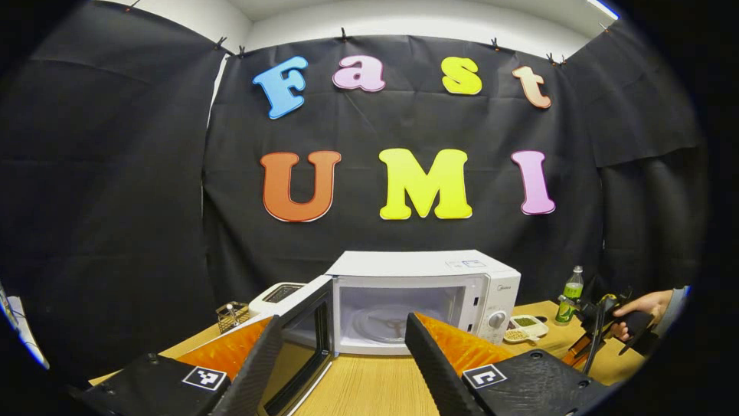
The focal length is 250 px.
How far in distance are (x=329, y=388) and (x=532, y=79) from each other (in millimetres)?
1462

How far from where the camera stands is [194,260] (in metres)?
0.740

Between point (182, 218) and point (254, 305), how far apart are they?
0.575 metres

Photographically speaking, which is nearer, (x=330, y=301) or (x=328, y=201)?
(x=330, y=301)

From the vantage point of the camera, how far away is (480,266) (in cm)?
46.3

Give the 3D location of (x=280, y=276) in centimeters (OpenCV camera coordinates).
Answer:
(-32.5, 28.7, 83.0)

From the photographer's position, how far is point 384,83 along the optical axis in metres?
0.882

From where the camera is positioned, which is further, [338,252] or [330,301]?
[338,252]

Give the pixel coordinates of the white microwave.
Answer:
(421, 294)

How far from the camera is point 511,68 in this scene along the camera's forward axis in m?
0.842

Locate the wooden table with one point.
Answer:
[360,409]

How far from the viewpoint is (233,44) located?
88.3 centimetres

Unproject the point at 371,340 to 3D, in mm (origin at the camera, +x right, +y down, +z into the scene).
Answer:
(11, 324, 459)

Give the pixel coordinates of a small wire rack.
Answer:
[230,313]

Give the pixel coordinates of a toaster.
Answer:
(279,296)

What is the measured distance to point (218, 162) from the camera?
0.856 m

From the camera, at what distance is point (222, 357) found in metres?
0.075

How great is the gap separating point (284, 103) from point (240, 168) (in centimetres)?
35.3

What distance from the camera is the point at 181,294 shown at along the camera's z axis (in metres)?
0.654

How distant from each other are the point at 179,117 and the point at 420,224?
103.8 centimetres

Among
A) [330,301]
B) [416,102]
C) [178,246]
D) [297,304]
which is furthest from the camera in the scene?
[416,102]
